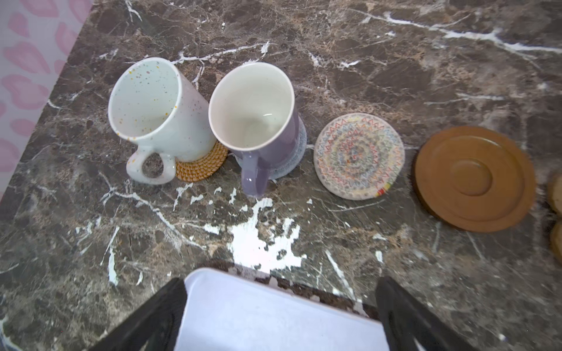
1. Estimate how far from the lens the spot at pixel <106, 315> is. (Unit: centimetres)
approx. 27.1 cm
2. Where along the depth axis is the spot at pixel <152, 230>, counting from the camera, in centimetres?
approx. 28.5 cm
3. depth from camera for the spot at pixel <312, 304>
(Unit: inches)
approx. 8.6 in
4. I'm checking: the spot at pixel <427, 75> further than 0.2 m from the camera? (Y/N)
Y
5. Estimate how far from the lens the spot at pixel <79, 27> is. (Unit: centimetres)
approx. 46.8 cm
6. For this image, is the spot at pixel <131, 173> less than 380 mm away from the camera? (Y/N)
Y
